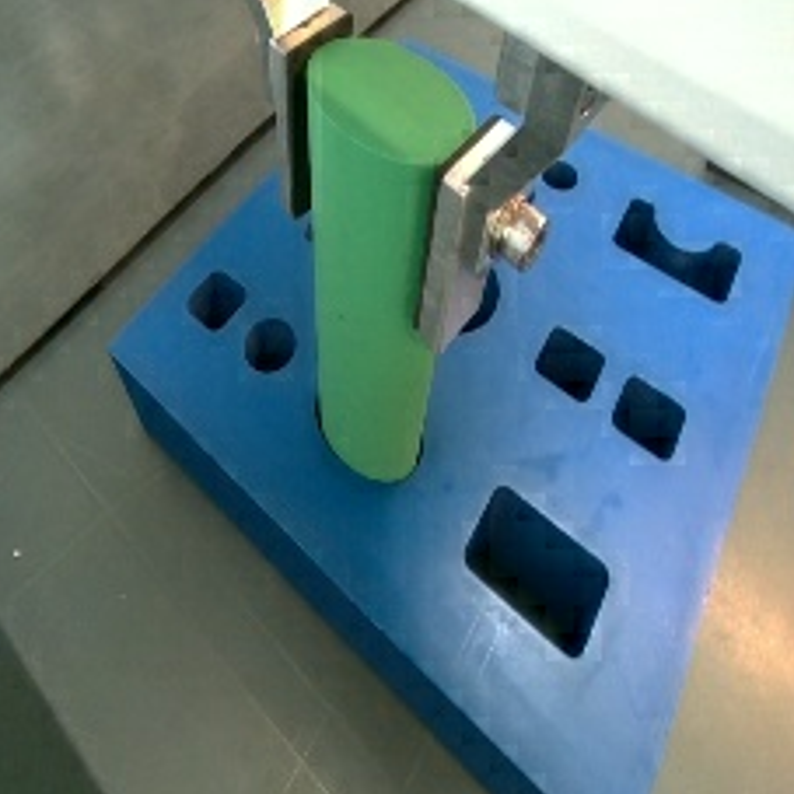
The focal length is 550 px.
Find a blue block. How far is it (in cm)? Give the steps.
Position in the image: (533, 592)
Edge pixels: (118, 341), (729, 517)
Size in pixels = √((729 - 118)² + (517 - 341)²) = 636 px
Actual size ≈ 24.1 cm
Depth = focal length × actual size / size in pixels = 550 × 24.1 / 636 = 20.8 cm
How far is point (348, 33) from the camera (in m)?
0.141
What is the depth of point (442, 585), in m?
0.181
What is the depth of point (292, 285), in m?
0.248
